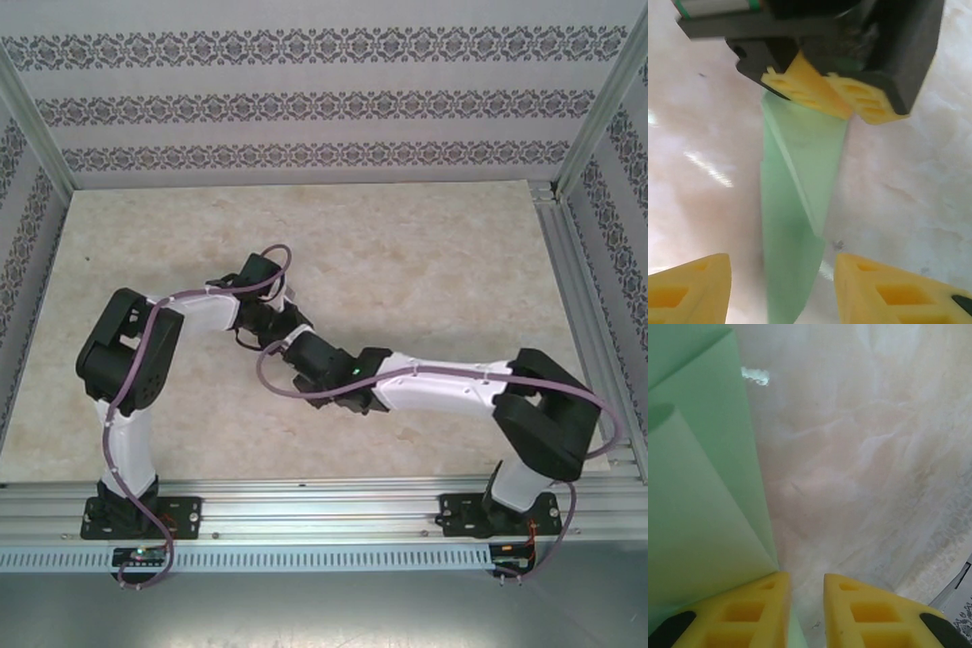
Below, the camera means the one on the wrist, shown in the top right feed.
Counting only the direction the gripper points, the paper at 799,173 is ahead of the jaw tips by 6.0 cm.
